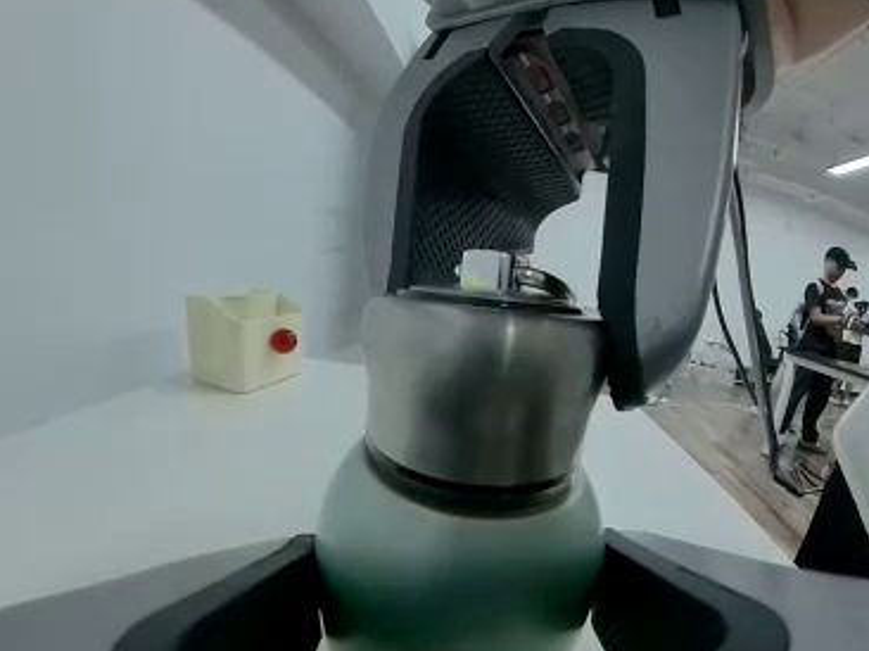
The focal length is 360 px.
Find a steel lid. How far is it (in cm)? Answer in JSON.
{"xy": [483, 390], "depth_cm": 6.8}
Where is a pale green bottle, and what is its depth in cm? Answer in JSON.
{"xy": [454, 637], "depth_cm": 7.1}
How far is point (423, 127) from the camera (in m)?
0.10
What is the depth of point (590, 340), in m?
0.07
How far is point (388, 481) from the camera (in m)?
0.08
